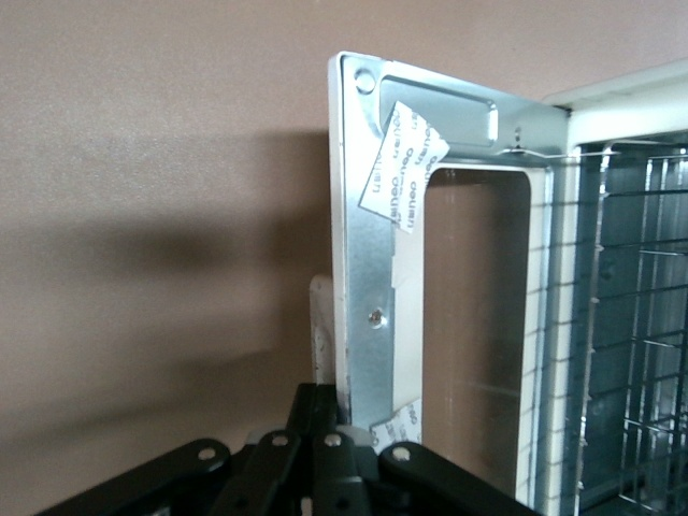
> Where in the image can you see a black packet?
Not found
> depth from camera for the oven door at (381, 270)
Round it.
14 cm
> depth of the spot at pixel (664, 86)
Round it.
17 cm
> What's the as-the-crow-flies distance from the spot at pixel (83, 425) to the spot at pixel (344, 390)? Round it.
14 cm
